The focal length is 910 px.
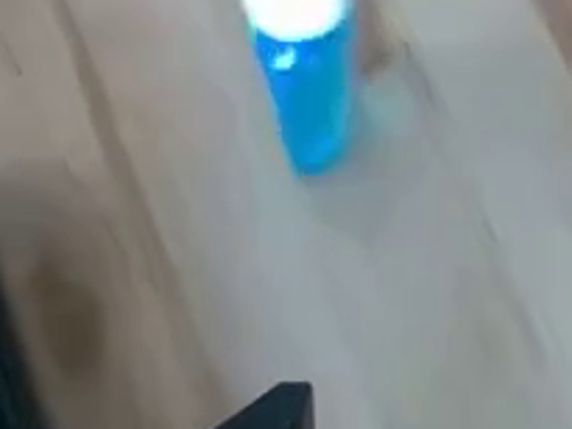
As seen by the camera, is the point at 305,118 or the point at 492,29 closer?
the point at 305,118

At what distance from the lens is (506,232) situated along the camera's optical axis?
244 mm

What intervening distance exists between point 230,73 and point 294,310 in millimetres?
74

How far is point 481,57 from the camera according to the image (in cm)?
26.1

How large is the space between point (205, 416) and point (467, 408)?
0.227 feet

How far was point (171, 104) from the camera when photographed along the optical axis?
271 mm

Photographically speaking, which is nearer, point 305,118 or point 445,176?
point 305,118

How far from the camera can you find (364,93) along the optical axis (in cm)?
26.3

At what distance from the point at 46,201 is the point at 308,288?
80 millimetres

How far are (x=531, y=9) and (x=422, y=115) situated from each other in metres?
0.046

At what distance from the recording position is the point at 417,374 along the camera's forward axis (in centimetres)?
23.5

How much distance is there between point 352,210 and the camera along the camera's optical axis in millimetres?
253

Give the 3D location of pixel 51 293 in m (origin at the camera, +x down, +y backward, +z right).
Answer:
(0.022, -0.258, -0.064)

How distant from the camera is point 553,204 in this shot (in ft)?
0.801

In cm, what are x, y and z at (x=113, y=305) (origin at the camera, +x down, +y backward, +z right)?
(2.5, -25.5, -4.7)

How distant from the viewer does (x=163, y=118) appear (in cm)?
27.0

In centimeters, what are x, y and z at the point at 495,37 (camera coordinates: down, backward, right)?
(-5.2, -26.3, 6.1)

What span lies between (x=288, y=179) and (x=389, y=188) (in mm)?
28

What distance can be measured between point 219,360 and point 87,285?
4.3cm

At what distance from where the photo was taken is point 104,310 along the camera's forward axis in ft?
0.834

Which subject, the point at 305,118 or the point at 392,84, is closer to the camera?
the point at 305,118
